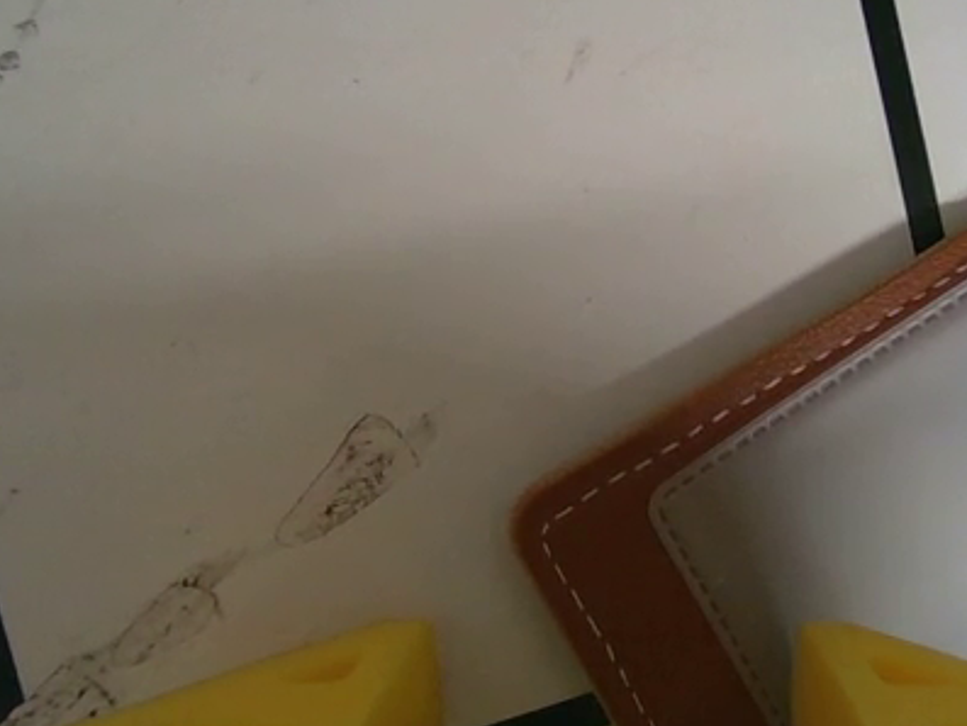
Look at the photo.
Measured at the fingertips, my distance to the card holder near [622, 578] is 0.8 centimetres.
